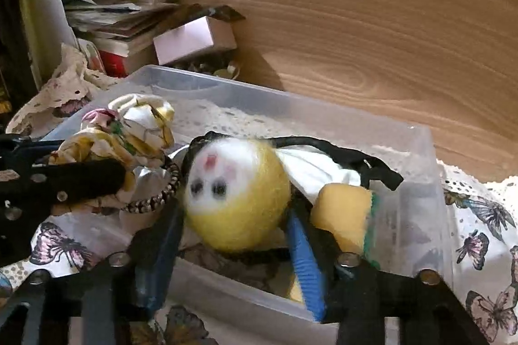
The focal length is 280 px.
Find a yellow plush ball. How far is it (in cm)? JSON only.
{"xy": [238, 182], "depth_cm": 10.4}
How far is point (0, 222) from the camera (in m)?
0.063
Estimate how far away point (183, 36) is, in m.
0.284
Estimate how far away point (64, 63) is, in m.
0.296
